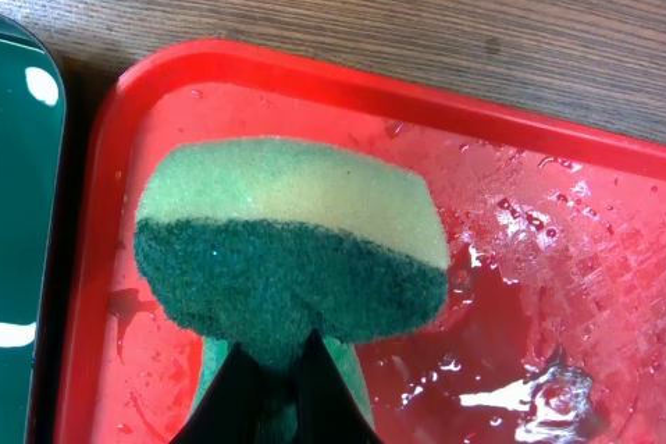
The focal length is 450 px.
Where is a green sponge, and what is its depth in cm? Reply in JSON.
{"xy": [291, 244], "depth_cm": 8.2}
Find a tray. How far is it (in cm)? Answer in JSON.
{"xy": [569, 352], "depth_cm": 23.7}
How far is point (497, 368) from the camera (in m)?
0.235
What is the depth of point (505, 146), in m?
0.204
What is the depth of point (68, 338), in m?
0.189
